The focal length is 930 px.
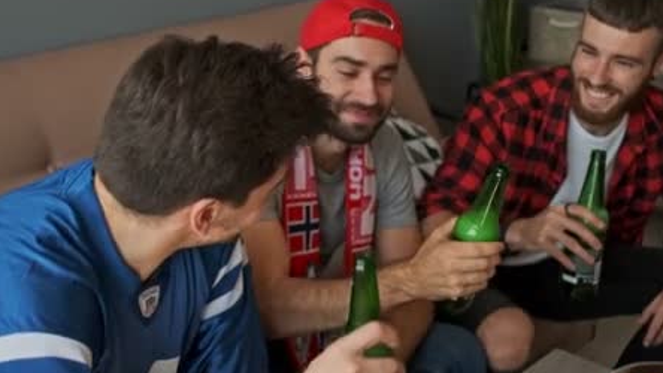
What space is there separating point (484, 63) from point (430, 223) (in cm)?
150

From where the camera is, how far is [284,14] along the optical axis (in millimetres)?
2515

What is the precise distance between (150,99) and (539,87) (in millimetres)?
1270

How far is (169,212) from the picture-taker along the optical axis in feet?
3.65

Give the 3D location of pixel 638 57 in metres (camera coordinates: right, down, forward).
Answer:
(0.66, -0.28, 1.99)

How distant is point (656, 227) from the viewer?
11.6ft

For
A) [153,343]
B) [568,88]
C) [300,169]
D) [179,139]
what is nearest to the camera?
[179,139]

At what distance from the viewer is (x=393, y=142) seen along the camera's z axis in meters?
1.97

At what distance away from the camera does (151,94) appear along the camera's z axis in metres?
1.07

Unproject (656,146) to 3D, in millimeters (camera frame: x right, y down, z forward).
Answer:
(756, -92, 2161)

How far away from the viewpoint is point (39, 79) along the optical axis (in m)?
2.02

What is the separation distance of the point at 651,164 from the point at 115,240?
4.72 feet

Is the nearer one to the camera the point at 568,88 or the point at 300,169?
the point at 300,169

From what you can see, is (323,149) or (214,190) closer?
(214,190)

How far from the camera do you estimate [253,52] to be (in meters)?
1.14

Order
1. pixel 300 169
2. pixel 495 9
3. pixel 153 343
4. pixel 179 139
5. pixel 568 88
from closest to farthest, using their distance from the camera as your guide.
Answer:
pixel 179 139 < pixel 153 343 < pixel 300 169 < pixel 568 88 < pixel 495 9

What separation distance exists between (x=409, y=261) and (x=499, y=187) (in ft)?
0.68

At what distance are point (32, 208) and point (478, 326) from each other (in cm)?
111

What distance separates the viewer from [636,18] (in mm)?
1965

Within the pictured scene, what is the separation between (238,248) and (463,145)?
0.86 m

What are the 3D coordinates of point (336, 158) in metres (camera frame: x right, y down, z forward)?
(0.01, -0.06, 1.85)

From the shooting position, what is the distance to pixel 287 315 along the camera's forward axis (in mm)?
1718
